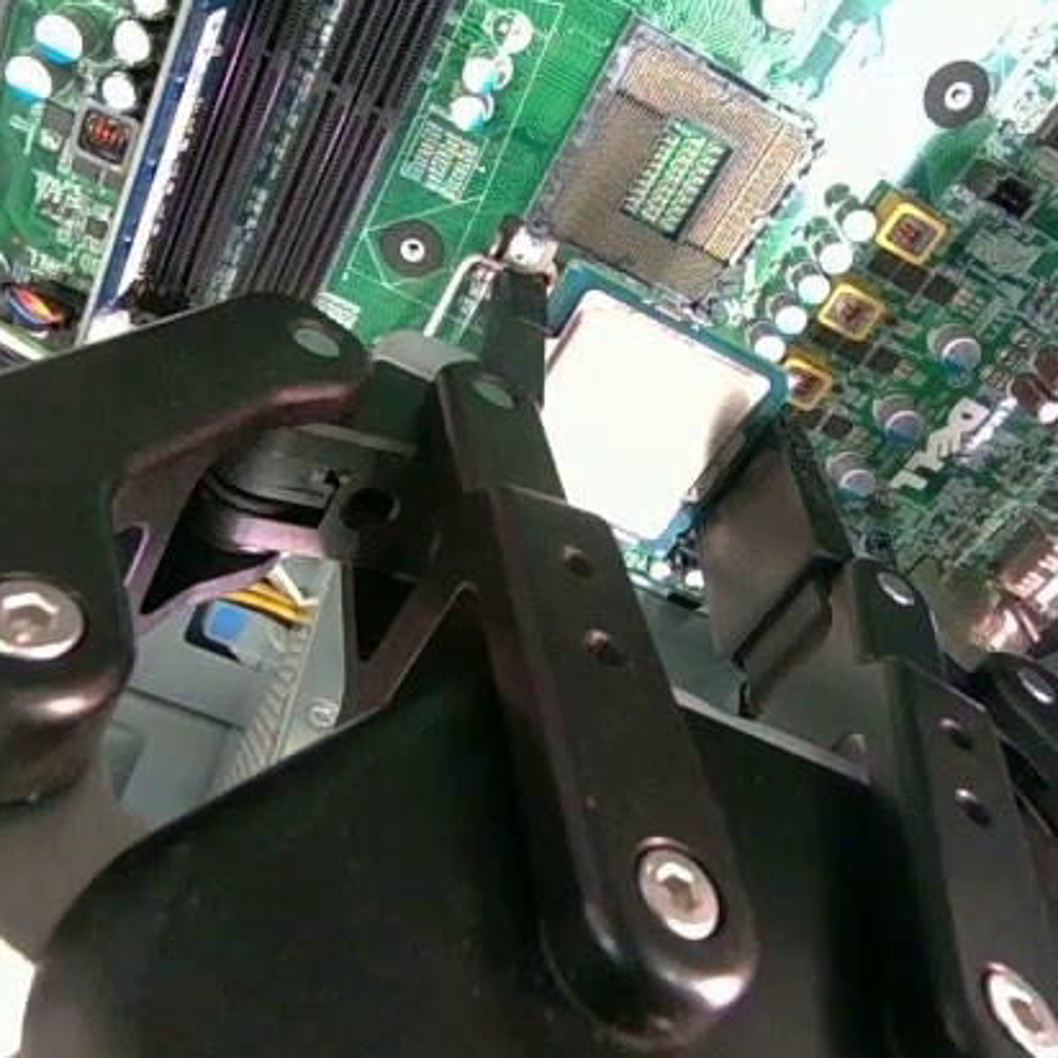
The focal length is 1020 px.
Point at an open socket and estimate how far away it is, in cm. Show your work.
Pixel: (681, 170)
Opposite edges: (584, 119), (760, 225)
Size in the image = √((760 − 584)² + (225 − 119)²) = 205 px
Real size ≈ 3.9 cm
Depth = focal length × real size / size in the image = 1020 × 3.9 / 205 = 19.4 cm
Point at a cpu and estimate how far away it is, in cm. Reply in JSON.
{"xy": [656, 396], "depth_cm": 14.7}
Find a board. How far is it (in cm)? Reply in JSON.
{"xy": [1028, 6], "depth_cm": 17.6}
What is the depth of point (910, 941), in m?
0.073
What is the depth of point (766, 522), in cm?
14.0
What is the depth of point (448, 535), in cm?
9.5
